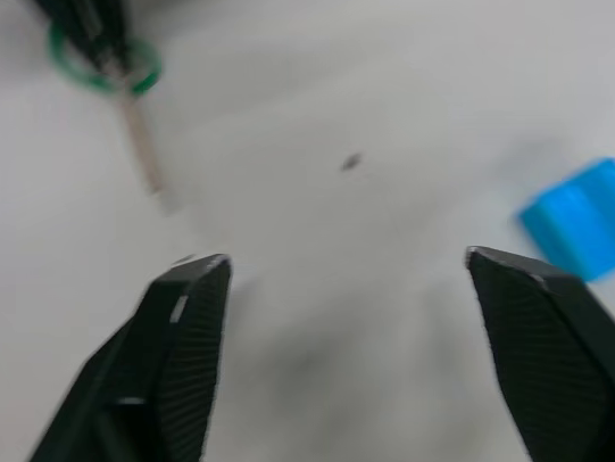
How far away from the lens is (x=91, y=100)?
14.2 cm

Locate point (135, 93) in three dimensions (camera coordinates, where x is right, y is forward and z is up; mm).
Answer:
(-55, 141, 44)

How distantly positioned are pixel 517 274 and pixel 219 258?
0.203 ft

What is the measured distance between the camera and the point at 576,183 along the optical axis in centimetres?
13.2

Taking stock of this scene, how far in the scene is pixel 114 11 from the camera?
13.3 cm

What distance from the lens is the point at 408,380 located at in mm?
108

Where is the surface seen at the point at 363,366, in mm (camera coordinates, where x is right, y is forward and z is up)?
(14, 111, -34)

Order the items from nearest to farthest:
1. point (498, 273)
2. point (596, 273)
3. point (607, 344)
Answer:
point (607, 344), point (498, 273), point (596, 273)

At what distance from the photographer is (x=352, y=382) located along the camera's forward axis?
109 mm

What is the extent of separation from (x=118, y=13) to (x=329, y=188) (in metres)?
0.083

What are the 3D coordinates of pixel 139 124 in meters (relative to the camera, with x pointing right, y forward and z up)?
(-0.052, 0.138, 0.033)

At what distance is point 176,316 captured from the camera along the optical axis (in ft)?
0.226

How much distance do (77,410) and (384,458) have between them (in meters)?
0.067

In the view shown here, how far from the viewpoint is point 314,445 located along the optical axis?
99 mm

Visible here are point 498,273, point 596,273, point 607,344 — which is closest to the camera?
point 607,344

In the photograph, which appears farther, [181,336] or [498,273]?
[498,273]

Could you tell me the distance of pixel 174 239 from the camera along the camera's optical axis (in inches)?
4.94

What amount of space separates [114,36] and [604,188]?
0.506ft

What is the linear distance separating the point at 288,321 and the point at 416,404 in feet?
0.122

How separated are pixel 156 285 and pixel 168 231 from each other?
5.3 cm

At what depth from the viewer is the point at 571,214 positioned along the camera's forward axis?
0.129m

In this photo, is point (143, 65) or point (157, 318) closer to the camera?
point (157, 318)

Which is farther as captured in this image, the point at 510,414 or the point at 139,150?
the point at 139,150
